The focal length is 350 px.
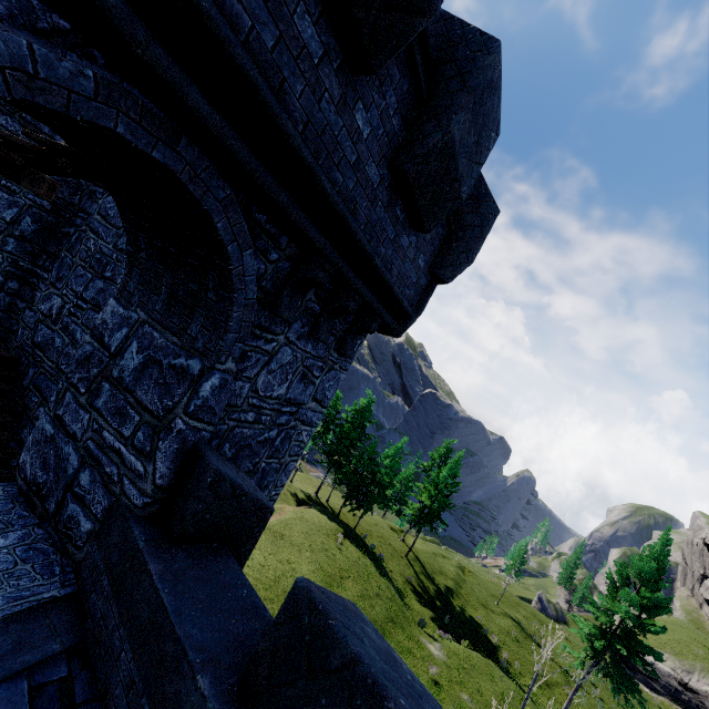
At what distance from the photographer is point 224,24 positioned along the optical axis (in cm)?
209

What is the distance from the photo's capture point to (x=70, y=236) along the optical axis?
848 cm

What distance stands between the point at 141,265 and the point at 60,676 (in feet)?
13.7

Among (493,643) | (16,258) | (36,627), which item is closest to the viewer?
(36,627)

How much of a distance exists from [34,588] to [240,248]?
397cm

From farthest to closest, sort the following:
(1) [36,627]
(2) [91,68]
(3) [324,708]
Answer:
1. (1) [36,627]
2. (3) [324,708]
3. (2) [91,68]

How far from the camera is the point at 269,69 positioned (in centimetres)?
249

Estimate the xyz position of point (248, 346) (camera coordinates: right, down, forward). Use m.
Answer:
(-1.27, -0.10, 4.27)

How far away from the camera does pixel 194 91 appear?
2.24 meters

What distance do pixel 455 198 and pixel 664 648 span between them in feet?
216

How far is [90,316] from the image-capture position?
7.50 m

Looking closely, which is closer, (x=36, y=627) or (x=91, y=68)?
(x=91, y=68)

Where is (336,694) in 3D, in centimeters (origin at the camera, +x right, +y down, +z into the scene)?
(-12, 214, 224)

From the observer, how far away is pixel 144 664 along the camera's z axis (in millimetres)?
2883

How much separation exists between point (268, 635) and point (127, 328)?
378 centimetres

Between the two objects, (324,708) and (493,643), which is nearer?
(324,708)

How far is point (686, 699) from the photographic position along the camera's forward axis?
3941cm

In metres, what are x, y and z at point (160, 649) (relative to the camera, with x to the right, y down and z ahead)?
(-1.56, 2.37, 2.84)

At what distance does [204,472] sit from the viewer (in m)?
3.69

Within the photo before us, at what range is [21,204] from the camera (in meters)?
8.03

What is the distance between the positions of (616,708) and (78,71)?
168 ft

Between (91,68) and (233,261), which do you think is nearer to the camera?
(91,68)

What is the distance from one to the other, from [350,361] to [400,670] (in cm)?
464
